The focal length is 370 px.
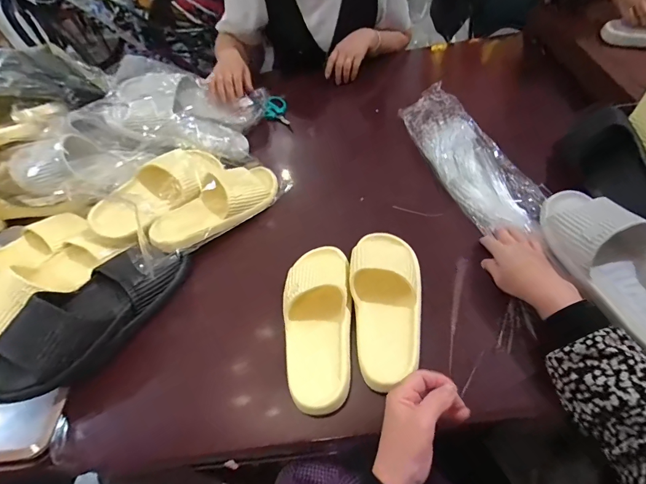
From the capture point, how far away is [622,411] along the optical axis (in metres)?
0.353

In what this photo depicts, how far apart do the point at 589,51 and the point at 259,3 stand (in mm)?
805

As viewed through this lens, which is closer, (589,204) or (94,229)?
(589,204)

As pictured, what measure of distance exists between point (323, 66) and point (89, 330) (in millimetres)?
823

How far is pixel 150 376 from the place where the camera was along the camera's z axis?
614mm

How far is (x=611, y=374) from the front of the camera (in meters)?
0.367

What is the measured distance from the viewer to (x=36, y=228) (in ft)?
2.350

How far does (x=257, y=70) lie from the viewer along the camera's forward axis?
42.73 inches

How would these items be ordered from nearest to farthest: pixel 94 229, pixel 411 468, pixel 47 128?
pixel 411 468
pixel 94 229
pixel 47 128

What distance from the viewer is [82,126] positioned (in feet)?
2.537

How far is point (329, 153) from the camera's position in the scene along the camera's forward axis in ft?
3.780

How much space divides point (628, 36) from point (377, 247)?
2.353 feet

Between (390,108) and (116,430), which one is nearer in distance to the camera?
(116,430)

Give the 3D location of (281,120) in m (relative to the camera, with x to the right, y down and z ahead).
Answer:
(-0.097, -0.301, 0.925)

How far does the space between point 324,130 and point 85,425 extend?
0.891 meters

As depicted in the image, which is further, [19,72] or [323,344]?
[19,72]

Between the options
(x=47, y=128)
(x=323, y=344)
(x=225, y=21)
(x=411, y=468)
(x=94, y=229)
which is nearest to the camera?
(x=411, y=468)

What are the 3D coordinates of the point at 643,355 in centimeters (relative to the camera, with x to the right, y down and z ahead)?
(36.2, 12.8, 37.9)

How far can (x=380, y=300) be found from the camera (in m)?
0.531

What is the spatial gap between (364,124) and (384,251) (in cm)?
60.9

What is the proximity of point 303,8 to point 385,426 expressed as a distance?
976 millimetres

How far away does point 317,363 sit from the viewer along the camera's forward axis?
501 mm

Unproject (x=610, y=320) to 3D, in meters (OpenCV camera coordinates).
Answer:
(0.371, 0.101, 0.437)
